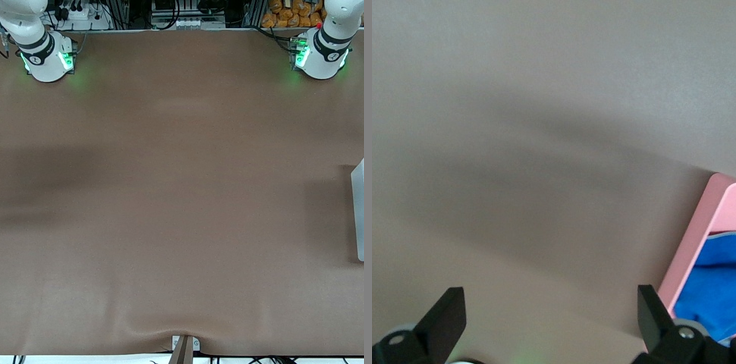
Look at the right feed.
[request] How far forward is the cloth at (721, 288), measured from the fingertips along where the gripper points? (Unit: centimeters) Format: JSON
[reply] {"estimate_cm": 25.9}
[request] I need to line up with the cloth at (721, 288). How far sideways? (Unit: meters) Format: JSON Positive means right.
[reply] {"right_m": 0.239}
